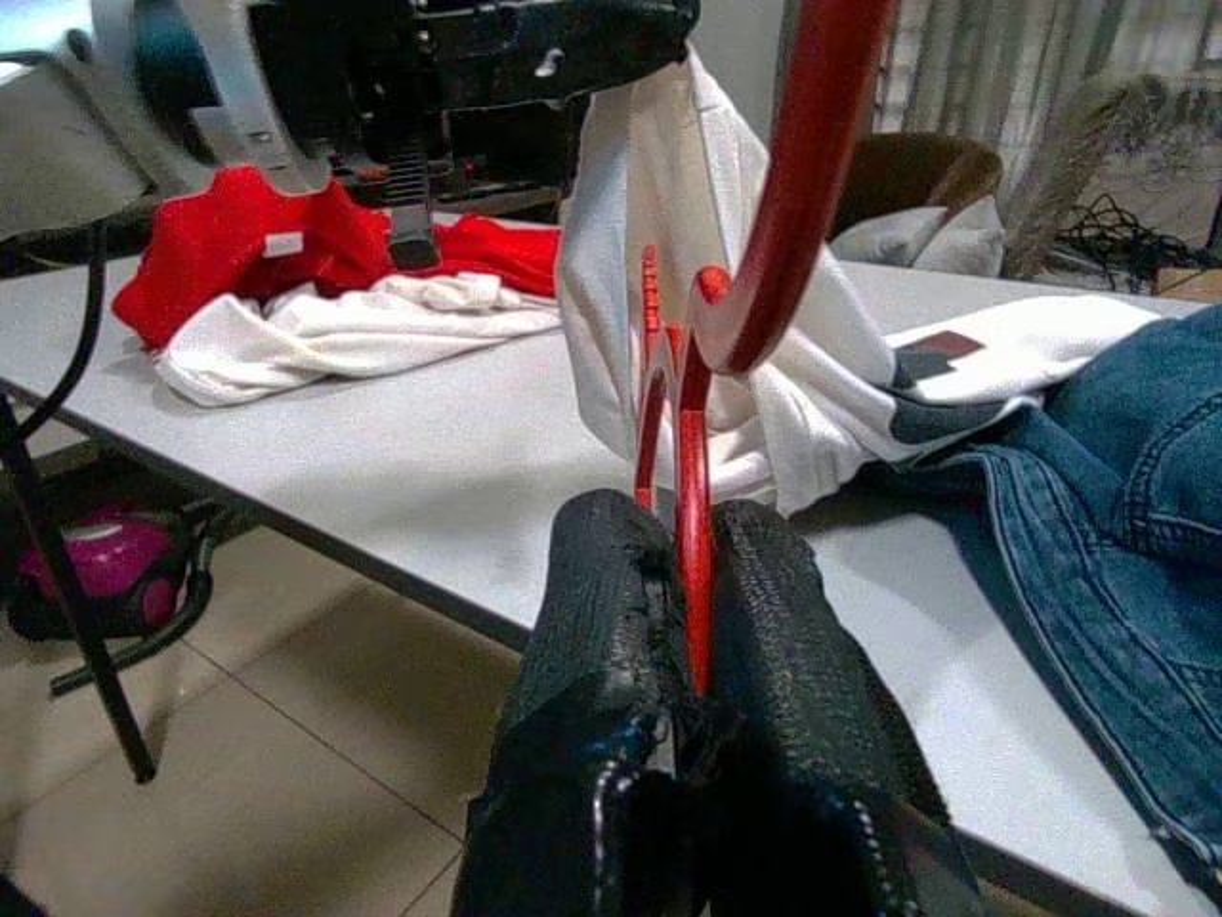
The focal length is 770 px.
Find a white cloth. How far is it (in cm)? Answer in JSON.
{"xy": [239, 352], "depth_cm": 54.1}
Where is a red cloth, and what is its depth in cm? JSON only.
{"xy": [210, 237], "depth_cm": 57.0}
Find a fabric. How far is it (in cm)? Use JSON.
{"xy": [1100, 482], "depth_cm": 30.0}
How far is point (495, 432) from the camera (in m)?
0.47
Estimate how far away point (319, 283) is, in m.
0.61
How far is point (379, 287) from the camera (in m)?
0.61
